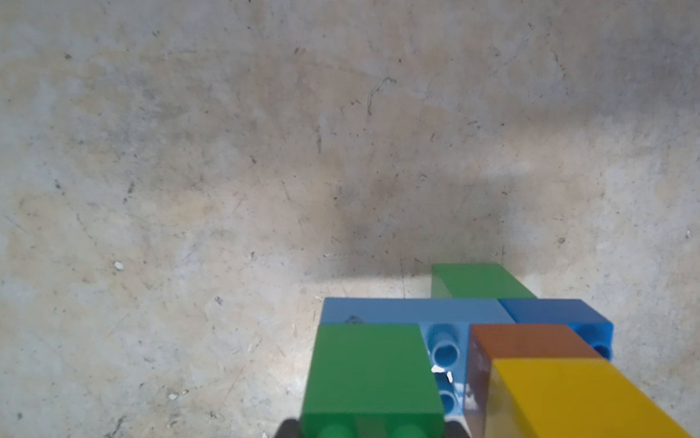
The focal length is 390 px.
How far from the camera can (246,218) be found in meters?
0.169

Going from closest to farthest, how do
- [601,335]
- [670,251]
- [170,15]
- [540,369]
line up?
[540,369], [601,335], [170,15], [670,251]

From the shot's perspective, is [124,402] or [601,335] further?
[124,402]

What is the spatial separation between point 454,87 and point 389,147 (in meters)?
0.035

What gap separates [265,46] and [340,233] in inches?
3.10

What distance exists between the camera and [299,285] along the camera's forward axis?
6.92 inches

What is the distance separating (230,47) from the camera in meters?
0.155

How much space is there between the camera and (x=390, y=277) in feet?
0.575

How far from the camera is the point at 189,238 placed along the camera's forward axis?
17.1cm

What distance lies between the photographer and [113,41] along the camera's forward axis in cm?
15.4

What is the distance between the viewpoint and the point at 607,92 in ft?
0.525

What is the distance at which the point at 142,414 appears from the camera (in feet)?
0.619

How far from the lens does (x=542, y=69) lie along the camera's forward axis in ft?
0.518

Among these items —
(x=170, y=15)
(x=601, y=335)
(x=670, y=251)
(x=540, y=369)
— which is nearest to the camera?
(x=540, y=369)

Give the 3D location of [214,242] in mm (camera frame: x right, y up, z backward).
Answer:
(-59, -10, -171)

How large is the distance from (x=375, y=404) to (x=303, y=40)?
12.9 cm

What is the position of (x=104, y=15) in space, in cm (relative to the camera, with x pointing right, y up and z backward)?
(-9.5, 7.4, -15.1)

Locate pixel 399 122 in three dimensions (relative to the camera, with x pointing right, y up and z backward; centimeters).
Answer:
(2.1, 3.8, -16.1)

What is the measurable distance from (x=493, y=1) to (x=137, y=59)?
144mm

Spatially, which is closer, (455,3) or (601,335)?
(601,335)

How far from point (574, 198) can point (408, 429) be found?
138 mm

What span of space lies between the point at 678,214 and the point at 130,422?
272 mm

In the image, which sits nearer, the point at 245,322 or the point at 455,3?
the point at 455,3
